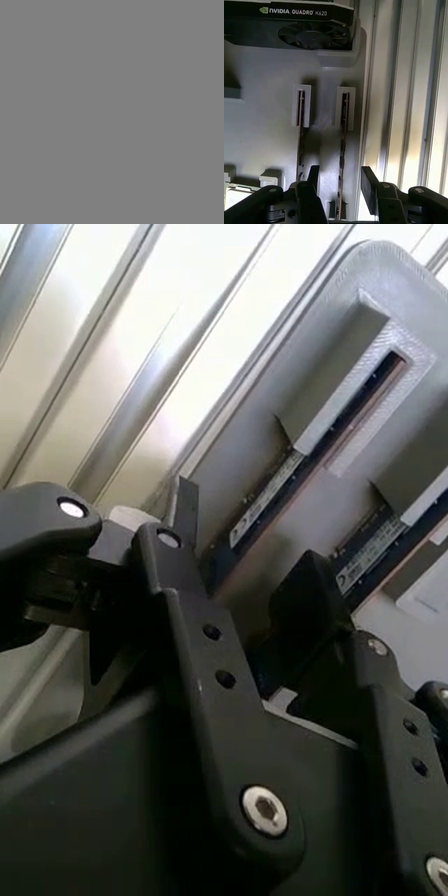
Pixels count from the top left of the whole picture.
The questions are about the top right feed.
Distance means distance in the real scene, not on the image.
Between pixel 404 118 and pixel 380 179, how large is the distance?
2.50 inches

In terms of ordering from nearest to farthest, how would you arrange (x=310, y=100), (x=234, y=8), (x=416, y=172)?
1. (x=234, y=8)
2. (x=310, y=100)
3. (x=416, y=172)

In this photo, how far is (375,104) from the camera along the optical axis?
0.177m

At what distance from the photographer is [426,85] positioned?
0.176m

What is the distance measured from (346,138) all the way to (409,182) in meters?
0.074

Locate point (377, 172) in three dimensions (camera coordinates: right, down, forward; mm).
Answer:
(40, 58, 179)

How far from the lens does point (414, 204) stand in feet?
0.344

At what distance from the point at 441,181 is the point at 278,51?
7.78 inches

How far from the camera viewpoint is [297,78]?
170mm

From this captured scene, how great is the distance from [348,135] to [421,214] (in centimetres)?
8.6

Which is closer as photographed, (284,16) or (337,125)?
(284,16)

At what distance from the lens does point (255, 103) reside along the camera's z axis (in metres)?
0.172

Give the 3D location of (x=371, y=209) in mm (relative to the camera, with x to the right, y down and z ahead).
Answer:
(23, 63, 118)

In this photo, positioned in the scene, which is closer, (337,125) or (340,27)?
(340,27)

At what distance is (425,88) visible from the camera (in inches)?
6.93

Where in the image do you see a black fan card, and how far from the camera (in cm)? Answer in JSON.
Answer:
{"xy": [304, 28], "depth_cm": 10.9}

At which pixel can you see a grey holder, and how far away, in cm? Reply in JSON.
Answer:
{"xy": [295, 107], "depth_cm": 15.7}

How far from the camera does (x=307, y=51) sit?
0.168 metres

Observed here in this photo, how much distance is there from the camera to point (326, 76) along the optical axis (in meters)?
0.169
